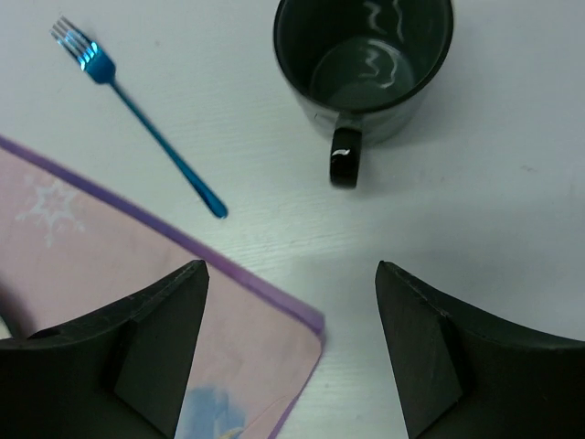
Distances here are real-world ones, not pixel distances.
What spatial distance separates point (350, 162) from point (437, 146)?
93mm

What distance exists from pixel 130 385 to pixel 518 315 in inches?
9.53

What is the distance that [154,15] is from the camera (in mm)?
298

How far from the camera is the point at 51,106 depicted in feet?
1.015

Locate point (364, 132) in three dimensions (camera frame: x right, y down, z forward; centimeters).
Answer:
(4.3, -4.9, 20.5)

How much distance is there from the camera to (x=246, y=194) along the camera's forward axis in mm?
273

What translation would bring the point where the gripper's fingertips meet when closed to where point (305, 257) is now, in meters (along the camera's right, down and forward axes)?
(0.012, 0.008, 0.112)

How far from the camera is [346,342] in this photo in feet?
0.827

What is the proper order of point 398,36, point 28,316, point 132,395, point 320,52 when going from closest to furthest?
1. point 132,395
2. point 398,36
3. point 320,52
4. point 28,316

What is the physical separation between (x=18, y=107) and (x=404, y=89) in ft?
1.073

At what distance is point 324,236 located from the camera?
0.260m

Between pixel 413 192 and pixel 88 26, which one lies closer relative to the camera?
pixel 413 192

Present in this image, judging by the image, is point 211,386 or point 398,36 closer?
point 398,36

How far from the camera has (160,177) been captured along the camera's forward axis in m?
0.286

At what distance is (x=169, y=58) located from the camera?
292mm

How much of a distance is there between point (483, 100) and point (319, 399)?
0.779 ft

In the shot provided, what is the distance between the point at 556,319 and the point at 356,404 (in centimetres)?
14.2

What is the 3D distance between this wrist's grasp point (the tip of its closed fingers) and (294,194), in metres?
0.123

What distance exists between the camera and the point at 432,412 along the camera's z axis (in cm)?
8.7

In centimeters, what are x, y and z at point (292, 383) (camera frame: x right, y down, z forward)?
(0.2, 11.8, 25.5)

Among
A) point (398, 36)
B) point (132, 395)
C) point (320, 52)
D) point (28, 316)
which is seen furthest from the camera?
point (28, 316)

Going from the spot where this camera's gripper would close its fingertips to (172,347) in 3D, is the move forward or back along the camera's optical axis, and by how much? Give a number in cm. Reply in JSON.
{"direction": "back", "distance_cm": 4.2}

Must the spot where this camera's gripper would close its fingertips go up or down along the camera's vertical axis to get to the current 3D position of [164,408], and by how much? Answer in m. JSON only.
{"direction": "down", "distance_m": 0.033}

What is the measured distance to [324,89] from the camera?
0.870ft

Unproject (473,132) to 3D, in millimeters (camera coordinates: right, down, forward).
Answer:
(127, -59, 246)

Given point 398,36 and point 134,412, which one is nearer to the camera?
point 134,412

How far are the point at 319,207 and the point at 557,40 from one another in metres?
0.195
